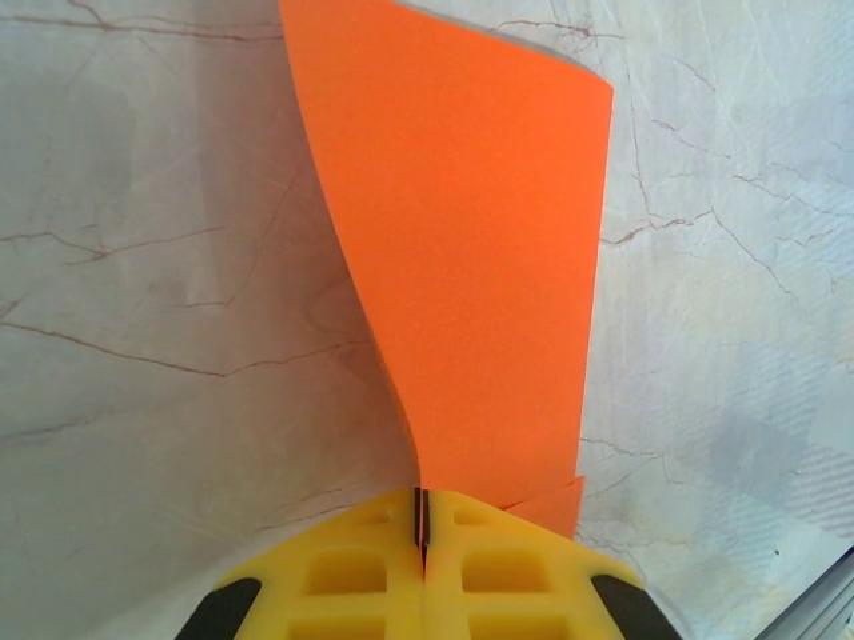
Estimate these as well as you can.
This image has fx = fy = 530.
Tell me how to nudge the arm so it's aiming right at the orange paper @ (458, 139).
Move 0.7 cm to the right and 6.0 cm up.

